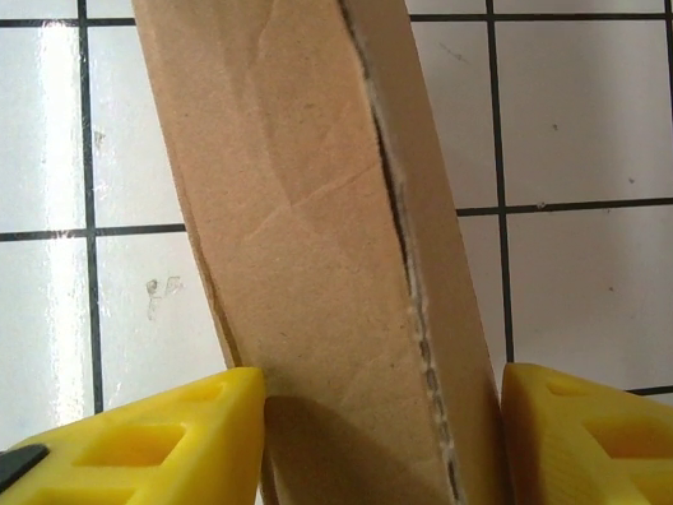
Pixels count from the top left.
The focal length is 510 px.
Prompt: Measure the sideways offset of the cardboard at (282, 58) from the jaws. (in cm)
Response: Left 1.8 cm.

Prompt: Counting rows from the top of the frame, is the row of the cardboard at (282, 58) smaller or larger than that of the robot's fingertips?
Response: Smaller.

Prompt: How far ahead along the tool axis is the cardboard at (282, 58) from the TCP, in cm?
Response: 2.2 cm.

